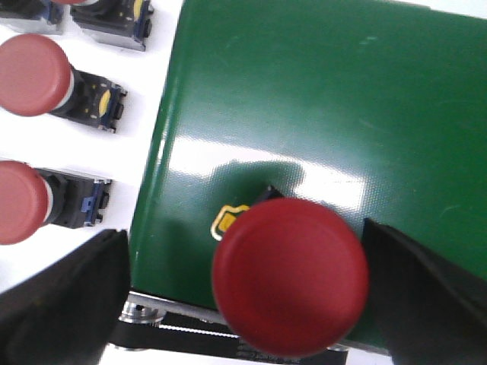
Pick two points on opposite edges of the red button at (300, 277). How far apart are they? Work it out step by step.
Real size ≈ 4.0 cm
Endpoints: (212, 277), (367, 277)
Size in the image = 367 - 212 = 155 px
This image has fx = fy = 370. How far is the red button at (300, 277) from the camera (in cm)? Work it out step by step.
Distance = focal length * real size / size in the image = 370 * 4.0 / 155 = 9.5 cm
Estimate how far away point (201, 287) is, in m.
0.165
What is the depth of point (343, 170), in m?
0.164
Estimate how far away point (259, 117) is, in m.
0.168
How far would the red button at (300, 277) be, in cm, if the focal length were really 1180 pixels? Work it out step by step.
Distance = focal length * real size / size in the image = 1180 * 4.0 / 155 = 30.5 cm
